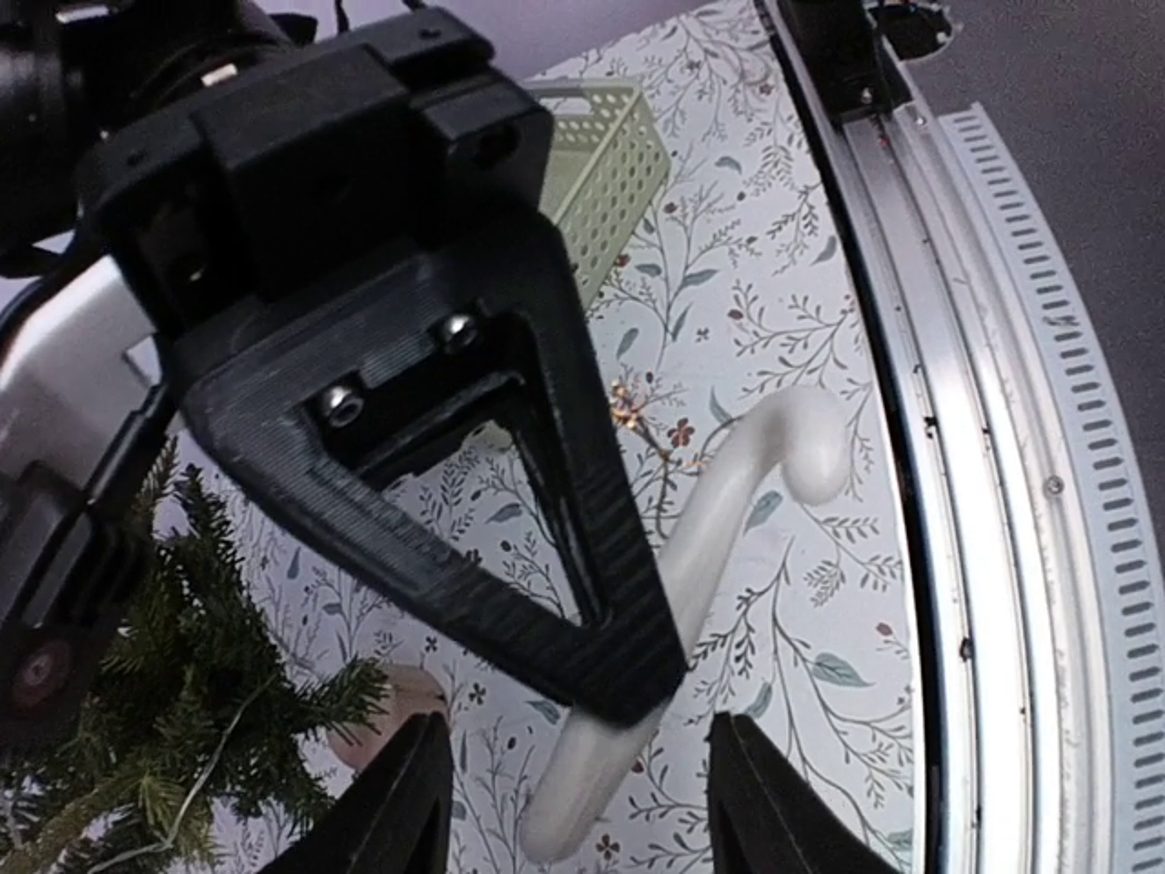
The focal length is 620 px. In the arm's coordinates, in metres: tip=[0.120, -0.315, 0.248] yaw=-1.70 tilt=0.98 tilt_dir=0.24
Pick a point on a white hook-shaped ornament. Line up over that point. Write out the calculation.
White hook-shaped ornament: at (565, 800)
Going straight down, the gripper lands at: (579, 742)
Error right in the image ≈ -0.001 m
Error up in the image ≈ -0.009 m
Image right, in the arm's axes = (cos(yaw), sin(yaw)) = (cos(-1.70), sin(-1.70)) = (-0.129, -0.992)
Image up, in the arm's axes = (-sin(yaw), cos(yaw)) = (0.992, -0.129)
Move = error right × image right + error up × image up = -0.001 × (-0.129, -0.992) + (-0.009) × (0.992, -0.129) = (-0.009, 0.002) m
Target = tip + move = (0.120, -0.315) + (-0.009, 0.002) = (0.111, -0.313) m
Distance to move = √((-0.009)² + 0.002²) = 0.009 m
Lined up before moving (within 0.02 m)? 0.009 < 0.02, so yes
